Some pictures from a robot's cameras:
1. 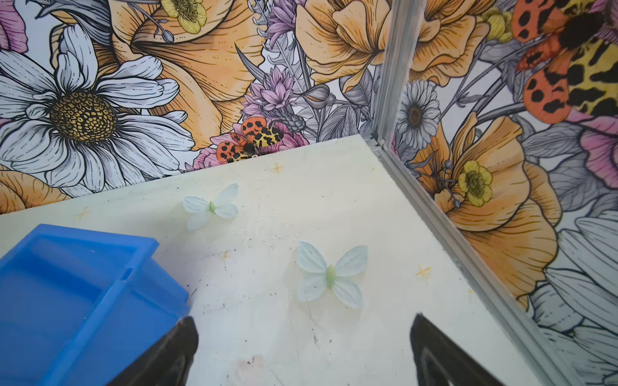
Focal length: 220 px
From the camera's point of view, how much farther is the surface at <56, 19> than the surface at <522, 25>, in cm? 6.2
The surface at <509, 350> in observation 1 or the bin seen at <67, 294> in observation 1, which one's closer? surface at <509, 350> in observation 1
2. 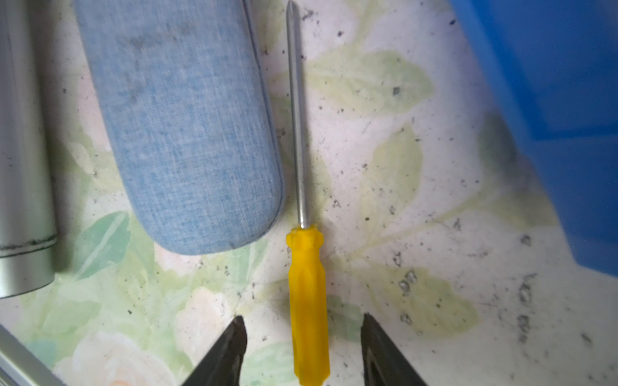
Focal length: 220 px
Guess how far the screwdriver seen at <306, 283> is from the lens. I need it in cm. 9.7
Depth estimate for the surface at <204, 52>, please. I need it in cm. 7.3
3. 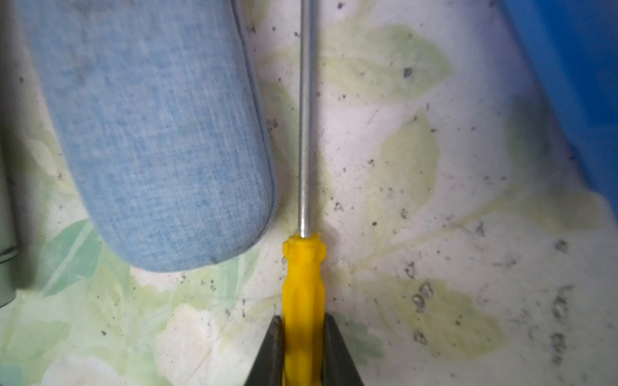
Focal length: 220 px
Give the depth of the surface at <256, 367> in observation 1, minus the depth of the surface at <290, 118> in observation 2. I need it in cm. 12.9
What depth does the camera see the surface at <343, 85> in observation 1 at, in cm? 43.8
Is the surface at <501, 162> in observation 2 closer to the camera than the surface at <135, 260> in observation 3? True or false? False.
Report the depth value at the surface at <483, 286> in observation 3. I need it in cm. 8.7
